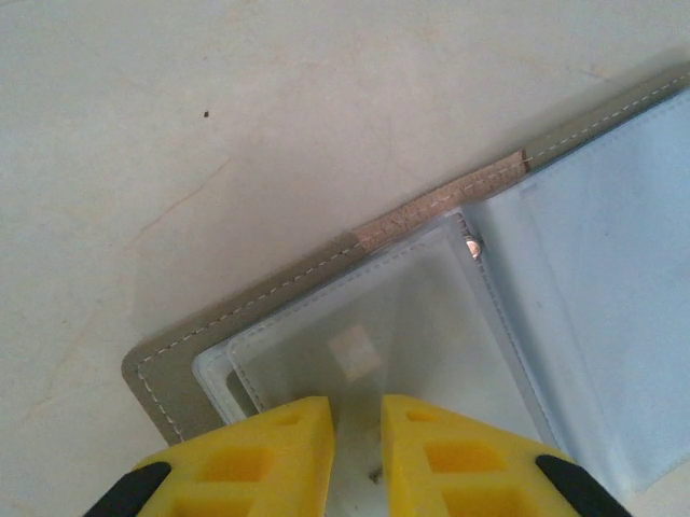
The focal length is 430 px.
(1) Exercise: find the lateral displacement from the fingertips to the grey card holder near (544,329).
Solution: Right 4.8cm
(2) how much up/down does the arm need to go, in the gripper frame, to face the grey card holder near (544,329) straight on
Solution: Up 1.0cm
